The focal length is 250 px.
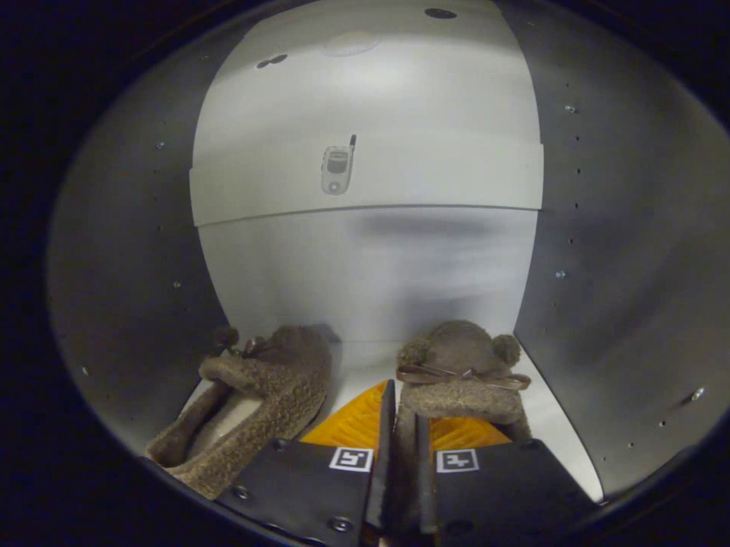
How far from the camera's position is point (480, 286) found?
21.7 cm

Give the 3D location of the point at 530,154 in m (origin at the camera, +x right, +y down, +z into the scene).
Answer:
(0.131, -0.120, 0.153)

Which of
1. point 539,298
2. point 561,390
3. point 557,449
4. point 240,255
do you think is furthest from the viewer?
point 240,255

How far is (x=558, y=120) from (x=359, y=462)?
10.30 inches

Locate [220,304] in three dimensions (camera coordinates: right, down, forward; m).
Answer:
(-0.174, 0.038, 0.260)

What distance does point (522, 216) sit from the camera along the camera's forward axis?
0.591ft

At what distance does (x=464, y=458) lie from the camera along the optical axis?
2.05 inches

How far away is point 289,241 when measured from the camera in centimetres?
21.6

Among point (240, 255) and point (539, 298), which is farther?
point (240, 255)

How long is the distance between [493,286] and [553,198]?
11.2cm

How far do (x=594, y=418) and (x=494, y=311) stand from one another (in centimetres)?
16.2

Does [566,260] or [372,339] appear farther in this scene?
[372,339]

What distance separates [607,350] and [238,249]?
31.5 cm

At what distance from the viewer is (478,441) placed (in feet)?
0.22

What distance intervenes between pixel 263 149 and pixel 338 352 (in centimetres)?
23.9

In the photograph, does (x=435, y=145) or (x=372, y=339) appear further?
(x=372, y=339)

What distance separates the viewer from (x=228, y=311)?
0.26 metres

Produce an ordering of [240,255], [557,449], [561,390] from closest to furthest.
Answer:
[557,449], [561,390], [240,255]

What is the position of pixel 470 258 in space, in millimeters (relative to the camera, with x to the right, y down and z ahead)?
(92, -16, 205)

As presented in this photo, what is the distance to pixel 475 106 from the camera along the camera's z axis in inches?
5.70

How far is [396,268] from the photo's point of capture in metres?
0.22

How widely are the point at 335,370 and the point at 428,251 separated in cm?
15.7

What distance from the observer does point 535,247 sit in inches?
7.42
